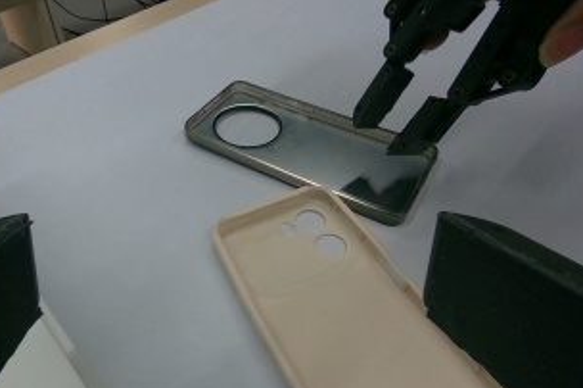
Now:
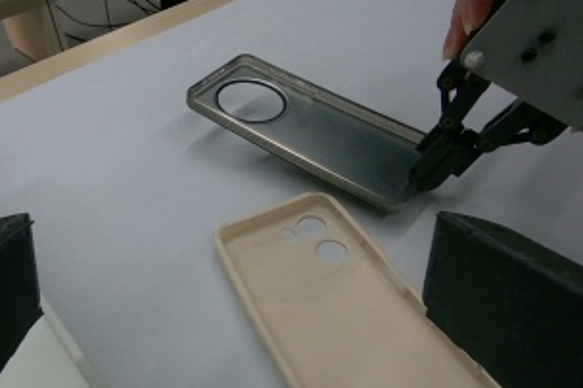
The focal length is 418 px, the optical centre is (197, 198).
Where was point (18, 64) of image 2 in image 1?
[13, 58]
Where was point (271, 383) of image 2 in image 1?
[269, 378]
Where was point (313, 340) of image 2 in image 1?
[312, 336]
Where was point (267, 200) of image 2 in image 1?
[265, 194]
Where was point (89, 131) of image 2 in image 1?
[85, 125]
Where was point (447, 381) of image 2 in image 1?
[446, 376]
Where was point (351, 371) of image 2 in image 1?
[350, 366]
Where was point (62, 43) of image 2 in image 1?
[58, 36]
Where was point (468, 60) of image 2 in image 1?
moved
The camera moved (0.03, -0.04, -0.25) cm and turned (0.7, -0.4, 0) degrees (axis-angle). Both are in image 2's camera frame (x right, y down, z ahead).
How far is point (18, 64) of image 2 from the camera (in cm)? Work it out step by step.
Same point in image 1: (13, 58)
Lens distortion: small
With the camera's turn undone = (13, 58) rotated by (-0.7, 0.4, 0) degrees = (17, 64)
Shift in x = 17 - 18 = -1 px, too small to triangulate
Depth ≈ 198.9 cm
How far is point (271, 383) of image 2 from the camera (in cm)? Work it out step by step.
Same point in image 1: (269, 378)
Lens distortion: small
With the camera's turn undone = (269, 378) rotated by (-0.7, 0.4, 0) degrees = (272, 384)
Shift in x = 272 - 271 = 1 px, too small to triangulate
Depth ≈ 19.3 cm
